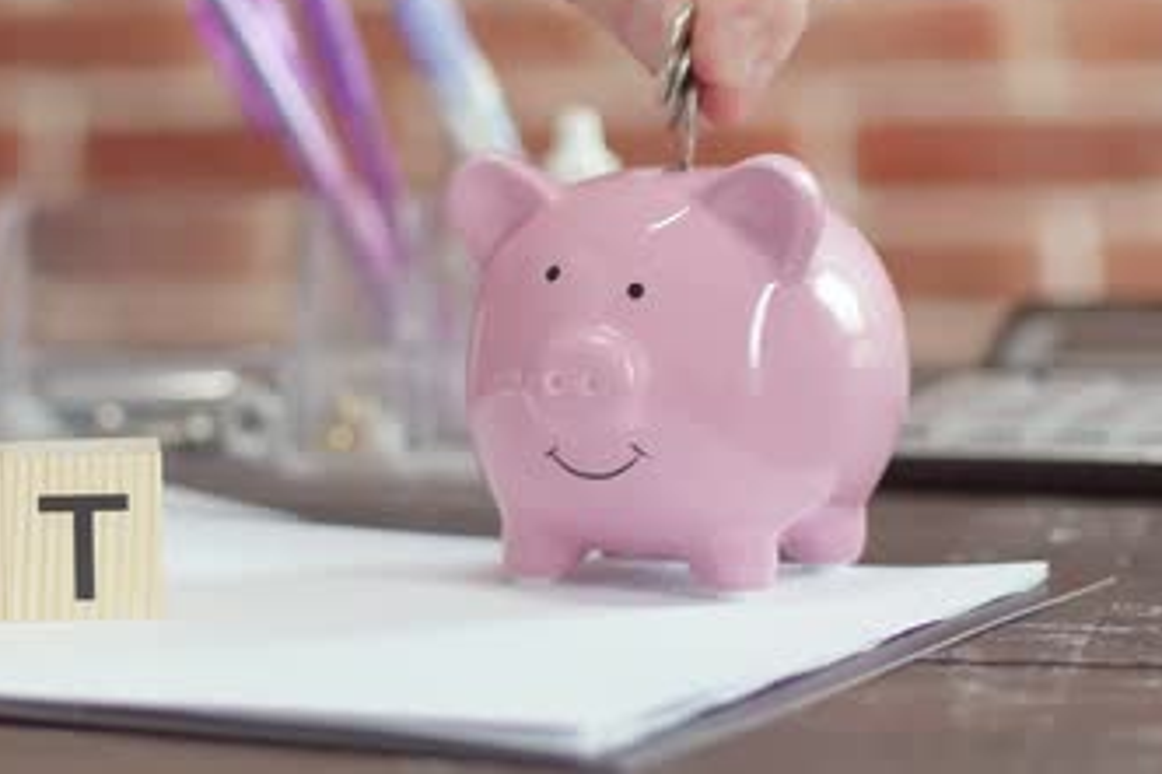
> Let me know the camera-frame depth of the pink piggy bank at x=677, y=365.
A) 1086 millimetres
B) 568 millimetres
A) 1086 millimetres
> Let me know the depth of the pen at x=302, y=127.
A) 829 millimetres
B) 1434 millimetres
B) 1434 millimetres
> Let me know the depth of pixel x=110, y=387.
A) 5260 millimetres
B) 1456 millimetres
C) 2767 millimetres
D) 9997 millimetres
B) 1456 millimetres
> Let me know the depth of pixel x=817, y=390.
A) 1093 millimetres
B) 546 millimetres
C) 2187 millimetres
A) 1093 millimetres
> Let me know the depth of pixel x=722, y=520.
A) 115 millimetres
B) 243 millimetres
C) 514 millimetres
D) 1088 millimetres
D) 1088 millimetres
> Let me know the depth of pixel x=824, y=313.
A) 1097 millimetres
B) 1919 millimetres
A) 1097 millimetres
